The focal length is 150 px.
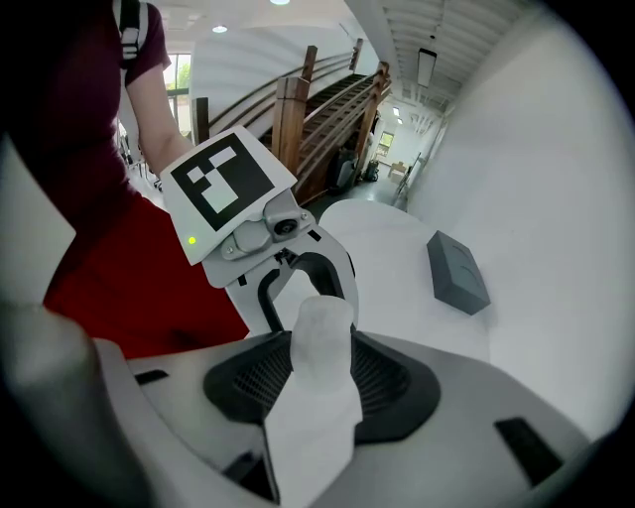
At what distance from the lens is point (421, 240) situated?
485 mm

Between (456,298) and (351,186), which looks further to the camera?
(351,186)

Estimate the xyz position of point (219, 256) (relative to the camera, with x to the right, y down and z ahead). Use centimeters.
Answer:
(-8.0, 0.1, 10.6)

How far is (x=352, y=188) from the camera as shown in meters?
2.759

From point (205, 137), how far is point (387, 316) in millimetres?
2305

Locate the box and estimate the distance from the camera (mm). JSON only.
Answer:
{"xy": [455, 270], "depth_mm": 301}

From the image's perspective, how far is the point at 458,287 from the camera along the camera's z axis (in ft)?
0.884

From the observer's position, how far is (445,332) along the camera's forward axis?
257 mm

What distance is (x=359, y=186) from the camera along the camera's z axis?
291.4 cm

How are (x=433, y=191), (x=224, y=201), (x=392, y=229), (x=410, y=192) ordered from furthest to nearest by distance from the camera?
(x=410, y=192) → (x=433, y=191) → (x=392, y=229) → (x=224, y=201)

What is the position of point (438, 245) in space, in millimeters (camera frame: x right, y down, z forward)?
(363, -32, 392)

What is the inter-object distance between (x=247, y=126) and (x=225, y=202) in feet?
8.034

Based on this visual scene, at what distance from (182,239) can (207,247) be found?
17 mm

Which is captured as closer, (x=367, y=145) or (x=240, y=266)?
(x=240, y=266)

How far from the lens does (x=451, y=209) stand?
814mm

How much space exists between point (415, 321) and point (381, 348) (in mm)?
268

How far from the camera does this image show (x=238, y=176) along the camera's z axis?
8.3cm

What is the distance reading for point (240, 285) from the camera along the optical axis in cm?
11.3
